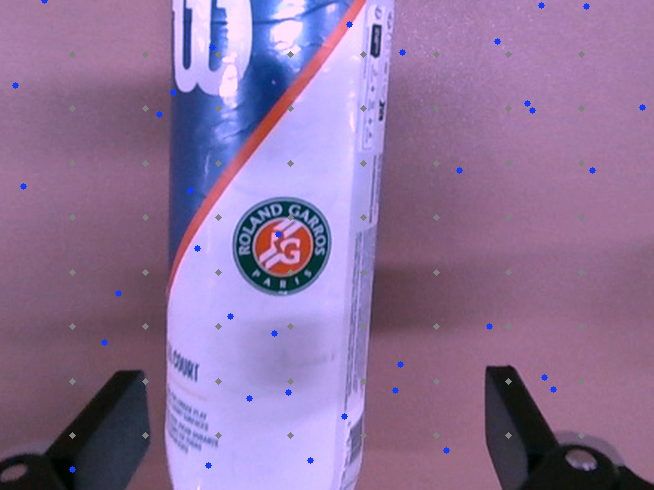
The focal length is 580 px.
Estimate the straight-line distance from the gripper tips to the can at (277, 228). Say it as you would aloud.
Four centimetres

